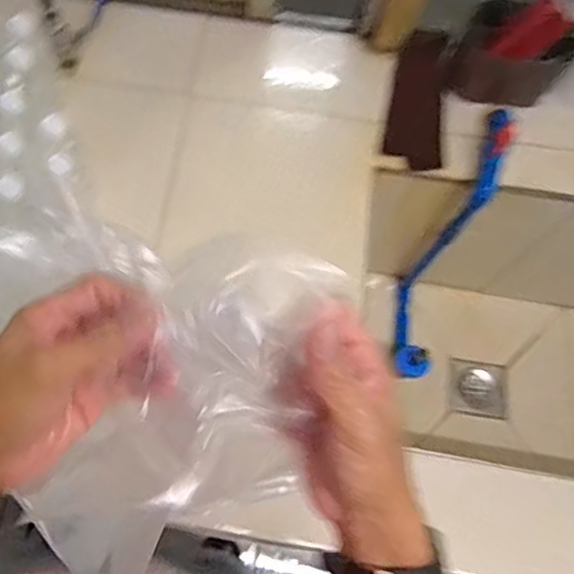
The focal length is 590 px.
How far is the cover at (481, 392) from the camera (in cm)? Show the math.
Edge pixels: (477, 362), (477, 416)
Real size ≈ 10.4 cm
Size in pixels = 416 − 362 = 54 px
Depth = focal length × real size ÷ size in pixels = 590 × 10.4 ÷ 54 = 113.6 cm
